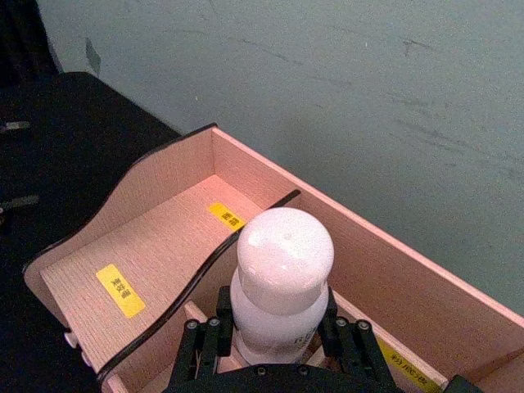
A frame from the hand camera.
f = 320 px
narrower than 5 centimeters, the rounded cap?
yep

What's the straight distance from the white bottle located at (279,286) over to the rounded cap located at (284,250)? Report lengths in centimeters.
1.2 centimeters

